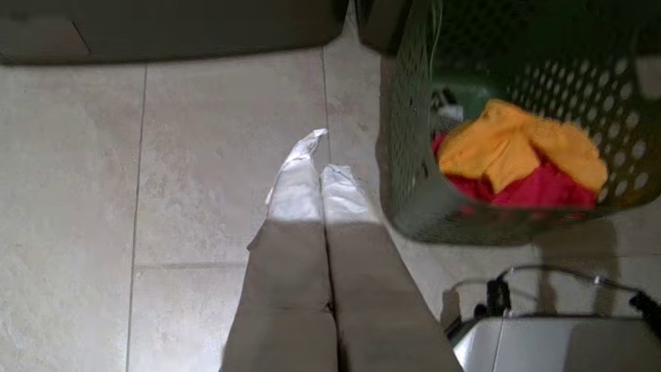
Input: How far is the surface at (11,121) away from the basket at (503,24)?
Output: 827 mm
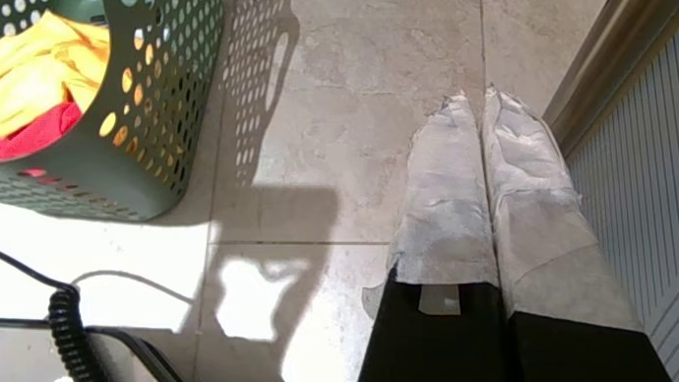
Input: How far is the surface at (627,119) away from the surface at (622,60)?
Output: 66 mm
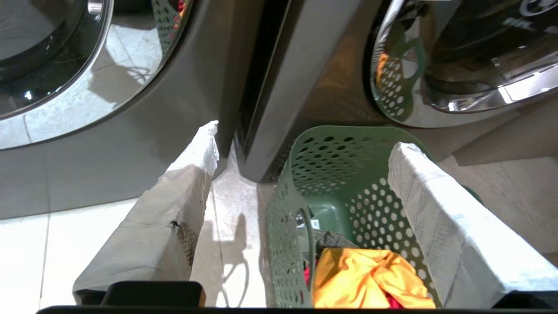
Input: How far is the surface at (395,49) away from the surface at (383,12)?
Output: 56 mm
